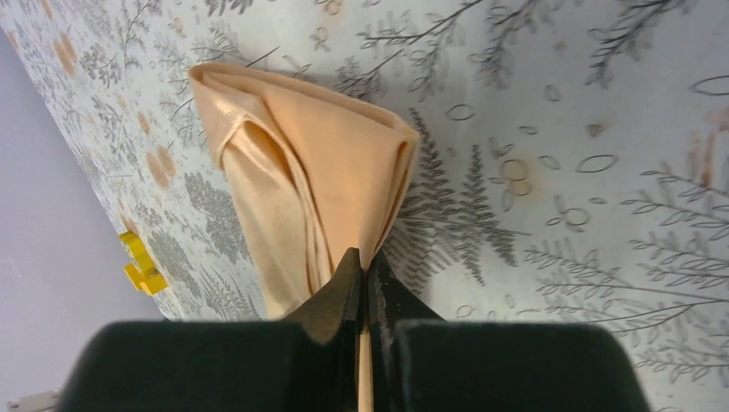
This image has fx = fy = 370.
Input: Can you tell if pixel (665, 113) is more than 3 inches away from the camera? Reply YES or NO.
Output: YES
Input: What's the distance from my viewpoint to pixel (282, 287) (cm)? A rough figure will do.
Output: 22 centimetres
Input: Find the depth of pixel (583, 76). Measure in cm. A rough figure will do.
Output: 10 centimetres
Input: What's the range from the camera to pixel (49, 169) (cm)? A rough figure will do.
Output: 63 centimetres
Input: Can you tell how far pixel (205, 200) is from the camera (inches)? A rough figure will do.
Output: 12 inches
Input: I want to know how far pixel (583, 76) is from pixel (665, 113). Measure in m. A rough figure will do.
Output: 0.02 metres
